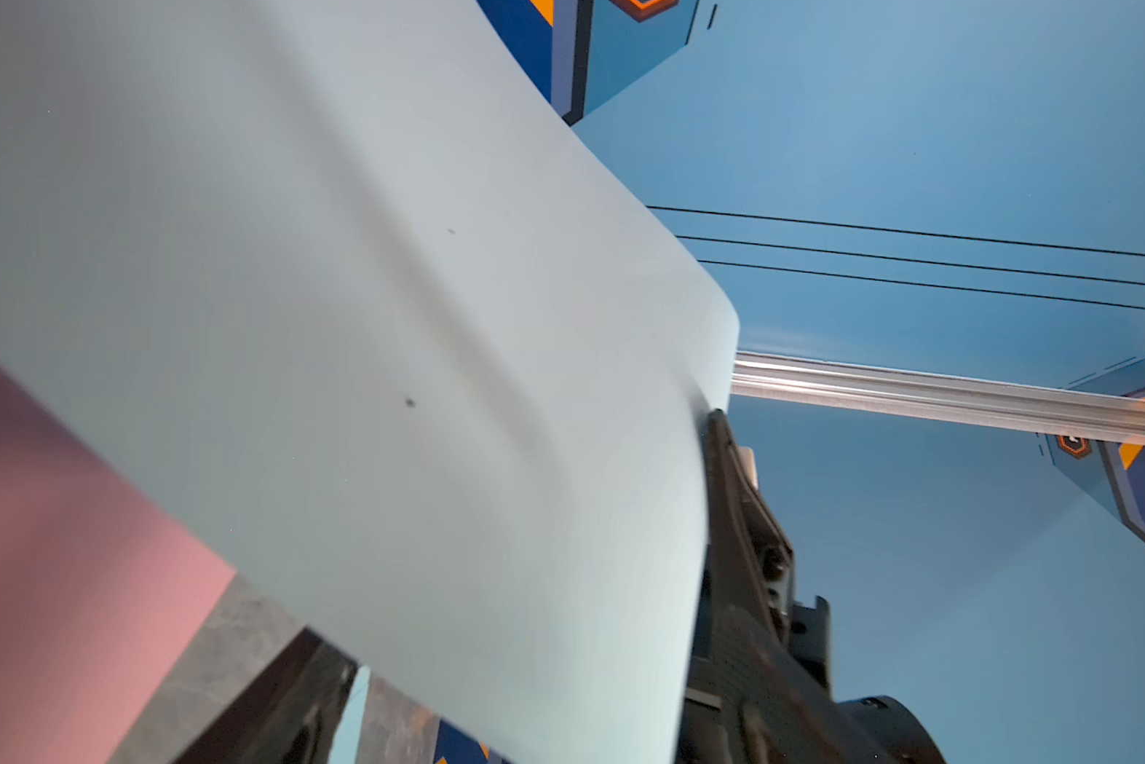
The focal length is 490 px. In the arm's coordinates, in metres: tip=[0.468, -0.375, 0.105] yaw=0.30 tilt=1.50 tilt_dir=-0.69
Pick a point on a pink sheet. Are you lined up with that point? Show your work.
Pink sheet: pixel (36, 593)
Going straight down, the gripper lands at: (105, 578)
Offset right in the picture ≈ 0.001 m
Offset up in the picture ≈ 0.013 m, ignoring height (the point only appears below the landing spot because of the viewpoint)
Picture right, in the arm's axes = (cos(yaw), sin(yaw)) = (cos(0.30), sin(0.30)) = (0.955, 0.296)
Picture up, in the arm's axes = (-sin(yaw), cos(yaw)) = (-0.296, 0.955)
Move = offset right · picture right + offset up · picture up = 0.001 · (0.955, 0.296) + 0.013 · (-0.296, 0.955) = (-0.003, 0.013) m
Target = tip + move = (0.468, -0.375) + (-0.003, 0.013) = (0.465, -0.362) m
Length of the move = √((-0.003)² + 0.013²) = 0.013 m
Lined up (within 0.02 m)? 0.013 < 0.02, so yes
